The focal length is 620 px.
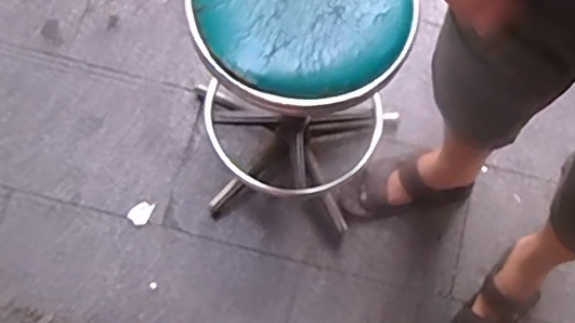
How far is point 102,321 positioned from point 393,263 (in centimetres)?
61.4

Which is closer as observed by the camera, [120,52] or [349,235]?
[349,235]

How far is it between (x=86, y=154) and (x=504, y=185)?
93.2 cm

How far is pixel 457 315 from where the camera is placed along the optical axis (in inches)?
49.04

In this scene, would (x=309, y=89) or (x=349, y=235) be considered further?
(x=349, y=235)

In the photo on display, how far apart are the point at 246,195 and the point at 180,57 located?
38.1 centimetres

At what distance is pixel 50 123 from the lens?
144.4 cm

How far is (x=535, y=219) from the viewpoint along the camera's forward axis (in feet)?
4.31

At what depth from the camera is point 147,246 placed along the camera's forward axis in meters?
1.33

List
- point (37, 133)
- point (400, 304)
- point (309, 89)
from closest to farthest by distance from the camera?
point (309, 89), point (400, 304), point (37, 133)

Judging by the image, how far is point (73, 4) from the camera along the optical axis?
1.57 metres

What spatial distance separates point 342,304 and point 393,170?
0.988ft

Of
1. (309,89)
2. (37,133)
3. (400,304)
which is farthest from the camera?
(37,133)

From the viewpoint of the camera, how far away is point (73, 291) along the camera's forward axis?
1301mm

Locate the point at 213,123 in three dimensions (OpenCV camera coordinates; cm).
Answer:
(-14.6, -7.6, 126.2)

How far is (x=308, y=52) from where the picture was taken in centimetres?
83.4

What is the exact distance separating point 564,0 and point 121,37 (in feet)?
3.81

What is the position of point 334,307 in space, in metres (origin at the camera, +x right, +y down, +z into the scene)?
(0.097, 0.304, 1.272)

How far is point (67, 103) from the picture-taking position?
57.51 inches

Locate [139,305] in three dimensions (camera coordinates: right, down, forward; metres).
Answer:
(-0.306, 0.297, 1.288)

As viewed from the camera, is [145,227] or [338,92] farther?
[145,227]

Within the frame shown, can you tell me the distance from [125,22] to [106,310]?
0.69 m

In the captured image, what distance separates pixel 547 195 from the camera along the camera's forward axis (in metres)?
1.33
